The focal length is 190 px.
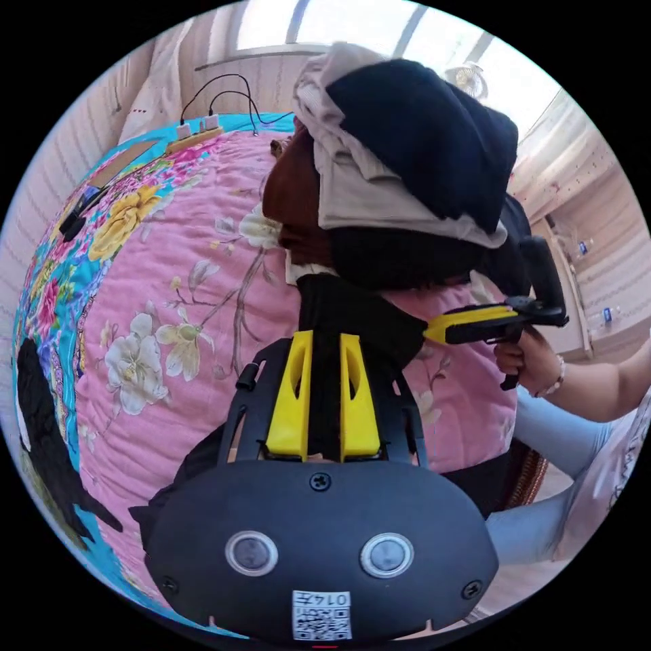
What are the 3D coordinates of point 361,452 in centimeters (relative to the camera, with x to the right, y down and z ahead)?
(1.2, 4.4, 6.1)

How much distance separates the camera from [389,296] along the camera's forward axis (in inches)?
10.27

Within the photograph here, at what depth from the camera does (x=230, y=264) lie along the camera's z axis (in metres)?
0.227

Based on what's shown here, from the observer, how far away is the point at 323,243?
222 millimetres

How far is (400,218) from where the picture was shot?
170mm

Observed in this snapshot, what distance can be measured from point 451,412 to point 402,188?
287 millimetres

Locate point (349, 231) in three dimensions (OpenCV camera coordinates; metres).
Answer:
(0.025, -0.112, 0.195)

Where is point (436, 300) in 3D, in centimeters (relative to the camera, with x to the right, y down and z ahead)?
(17.5, -5.1, 27.5)

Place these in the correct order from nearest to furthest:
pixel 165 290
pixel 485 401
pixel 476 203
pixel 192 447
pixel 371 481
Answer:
pixel 371 481, pixel 476 203, pixel 192 447, pixel 165 290, pixel 485 401

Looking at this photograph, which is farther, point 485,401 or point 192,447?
point 485,401

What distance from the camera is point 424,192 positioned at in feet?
0.470

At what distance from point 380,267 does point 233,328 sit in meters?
0.190

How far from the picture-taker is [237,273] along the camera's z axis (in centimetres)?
22.5

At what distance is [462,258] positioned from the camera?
7.85 inches

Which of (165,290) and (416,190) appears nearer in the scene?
(416,190)

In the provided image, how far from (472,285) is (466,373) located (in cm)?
18.3

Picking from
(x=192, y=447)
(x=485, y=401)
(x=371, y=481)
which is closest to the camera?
(x=371, y=481)

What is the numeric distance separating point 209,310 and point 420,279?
27.2cm

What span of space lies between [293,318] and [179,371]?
154 mm

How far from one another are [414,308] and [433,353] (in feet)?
0.235

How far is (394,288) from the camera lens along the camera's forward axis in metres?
0.258

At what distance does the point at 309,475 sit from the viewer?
47 millimetres

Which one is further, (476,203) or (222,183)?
(222,183)
